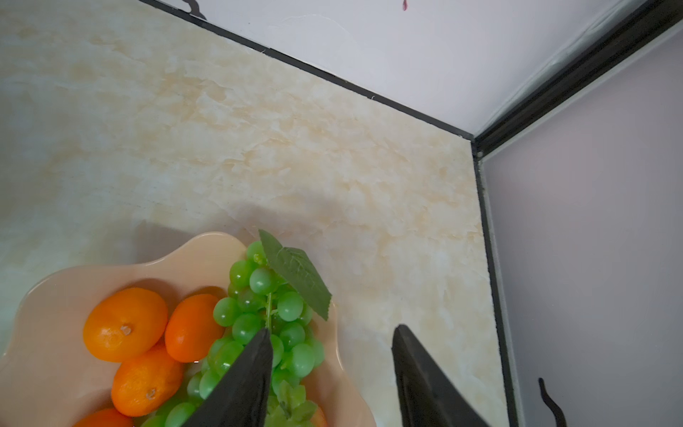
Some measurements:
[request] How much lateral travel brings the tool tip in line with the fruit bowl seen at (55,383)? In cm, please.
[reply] 18.4 cm left
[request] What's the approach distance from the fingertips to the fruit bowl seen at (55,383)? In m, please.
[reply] 0.029 m
